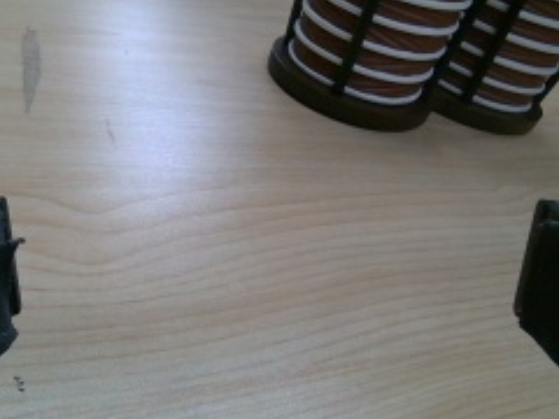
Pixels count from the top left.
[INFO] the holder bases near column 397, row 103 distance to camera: 0.30 metres.
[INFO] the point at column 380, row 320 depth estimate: 0.18 metres.
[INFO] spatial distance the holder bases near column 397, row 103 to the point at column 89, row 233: 0.20 metres.
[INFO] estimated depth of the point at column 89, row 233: 0.17 metres.
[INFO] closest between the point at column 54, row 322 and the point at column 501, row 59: The point at column 54, row 322.
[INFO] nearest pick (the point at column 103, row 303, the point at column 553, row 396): The point at column 103, row 303.
